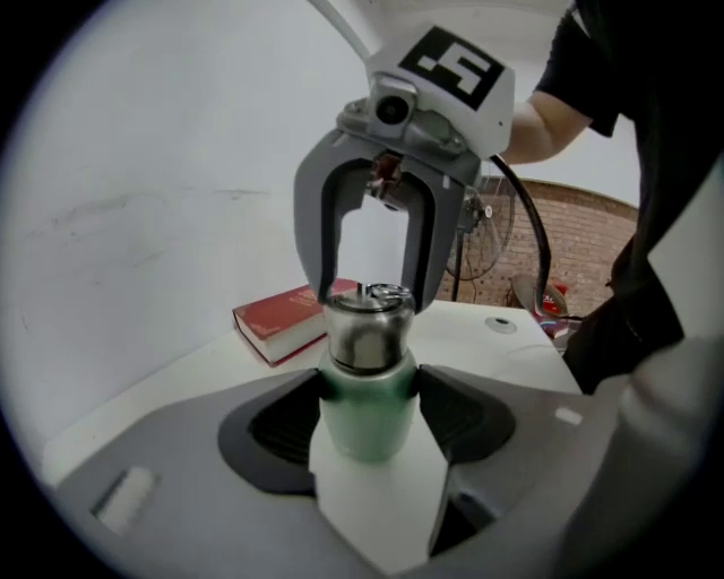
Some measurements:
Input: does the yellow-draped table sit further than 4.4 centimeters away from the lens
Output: yellow-draped table not visible
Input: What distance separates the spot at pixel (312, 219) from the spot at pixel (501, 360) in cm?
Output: 28.5 centimeters
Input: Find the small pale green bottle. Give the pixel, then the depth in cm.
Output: (364, 397), 9.9 centimeters
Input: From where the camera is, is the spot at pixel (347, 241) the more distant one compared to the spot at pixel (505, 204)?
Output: no
